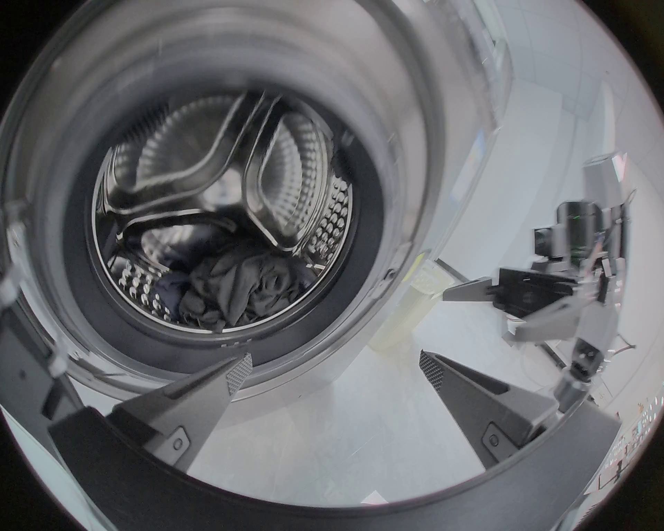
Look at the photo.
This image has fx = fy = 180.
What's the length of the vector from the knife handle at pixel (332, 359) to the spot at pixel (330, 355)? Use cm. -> Not in the image
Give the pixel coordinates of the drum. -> (207, 167)
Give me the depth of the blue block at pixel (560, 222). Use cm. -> Not in frame
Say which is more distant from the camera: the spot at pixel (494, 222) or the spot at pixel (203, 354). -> spot at pixel (494, 222)
